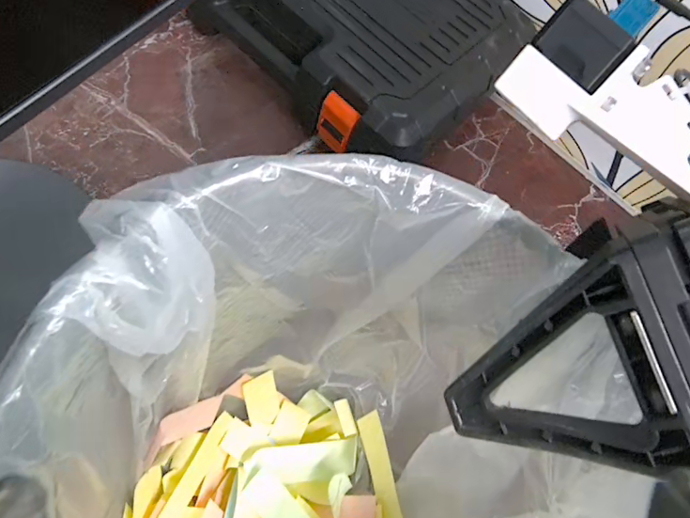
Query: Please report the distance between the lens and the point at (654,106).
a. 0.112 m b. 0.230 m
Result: b
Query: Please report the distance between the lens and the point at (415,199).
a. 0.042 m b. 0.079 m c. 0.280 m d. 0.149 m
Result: c
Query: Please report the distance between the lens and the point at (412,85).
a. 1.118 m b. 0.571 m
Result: b
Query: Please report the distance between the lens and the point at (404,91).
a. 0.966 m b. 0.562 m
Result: b
